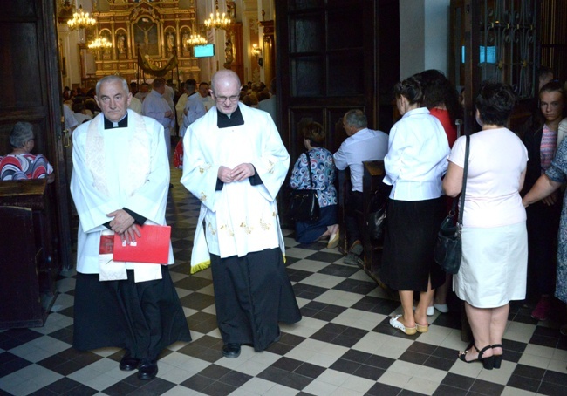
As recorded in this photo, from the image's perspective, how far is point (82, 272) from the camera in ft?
12.6

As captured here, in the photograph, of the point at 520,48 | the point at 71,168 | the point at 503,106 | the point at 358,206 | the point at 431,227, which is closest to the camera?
the point at 503,106

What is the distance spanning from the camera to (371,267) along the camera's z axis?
5.36m

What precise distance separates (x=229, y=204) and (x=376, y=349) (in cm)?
127

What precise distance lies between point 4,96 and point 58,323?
2.33 metres

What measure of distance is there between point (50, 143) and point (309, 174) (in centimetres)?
237

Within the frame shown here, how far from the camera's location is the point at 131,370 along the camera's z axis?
3869mm

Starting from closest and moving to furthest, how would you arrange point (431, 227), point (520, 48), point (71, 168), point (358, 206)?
1. point (431, 227)
2. point (520, 48)
3. point (358, 206)
4. point (71, 168)

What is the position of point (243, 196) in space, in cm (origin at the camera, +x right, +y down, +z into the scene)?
(-24, -1, 393)

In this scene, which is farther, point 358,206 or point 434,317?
point 358,206

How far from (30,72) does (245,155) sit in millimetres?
2925

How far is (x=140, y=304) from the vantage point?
384 centimetres

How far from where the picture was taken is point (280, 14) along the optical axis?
7020 mm

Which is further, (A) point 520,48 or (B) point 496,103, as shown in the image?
(A) point 520,48

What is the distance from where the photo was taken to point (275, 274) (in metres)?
4.07

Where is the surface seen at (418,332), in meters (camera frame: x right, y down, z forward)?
(0.88, 0.88, 4.27)

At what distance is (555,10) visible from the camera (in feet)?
25.0

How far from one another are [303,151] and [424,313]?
10.5 ft

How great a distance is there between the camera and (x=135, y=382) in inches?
146

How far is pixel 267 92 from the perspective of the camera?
9906 millimetres

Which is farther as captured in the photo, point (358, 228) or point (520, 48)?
point (358, 228)

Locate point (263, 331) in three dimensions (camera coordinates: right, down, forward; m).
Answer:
(-0.13, 0.82, 4.04)

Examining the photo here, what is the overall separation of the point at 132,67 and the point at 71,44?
2778 millimetres
